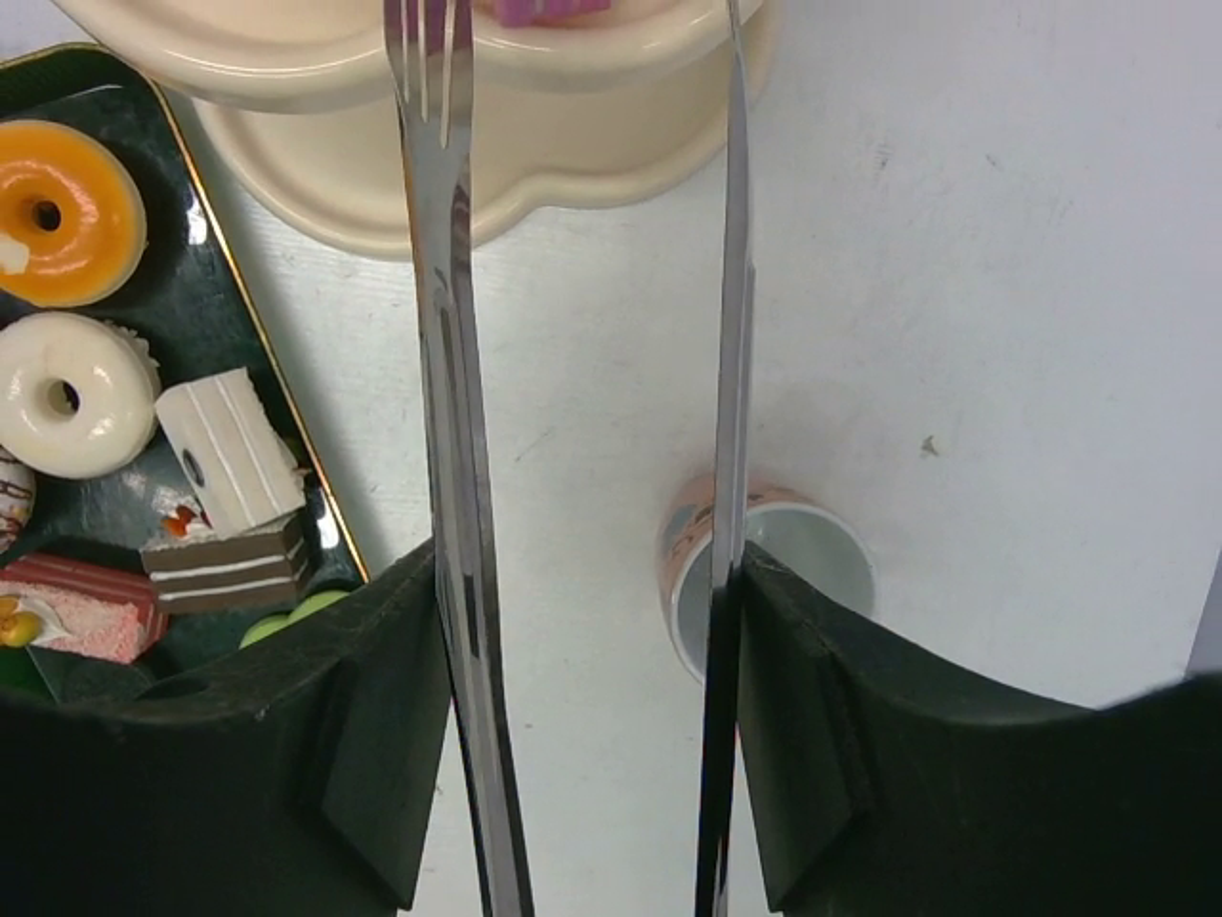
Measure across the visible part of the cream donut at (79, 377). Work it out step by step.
Actual size ≈ 6.8 cm
Edges: (80, 316), (80, 478)
Size in the image = 478 - 316 = 162 px
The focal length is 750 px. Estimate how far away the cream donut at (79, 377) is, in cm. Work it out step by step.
Depth = focal length × actual size / size in the image = 750 × 6.8 / 162 = 31.5 cm
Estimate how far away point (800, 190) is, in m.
0.350
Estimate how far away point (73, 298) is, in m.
0.300
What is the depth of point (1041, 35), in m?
0.346
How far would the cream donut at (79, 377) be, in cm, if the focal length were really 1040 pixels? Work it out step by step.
Depth = focal length × actual size / size in the image = 1040 × 6.8 / 162 = 43.7 cm
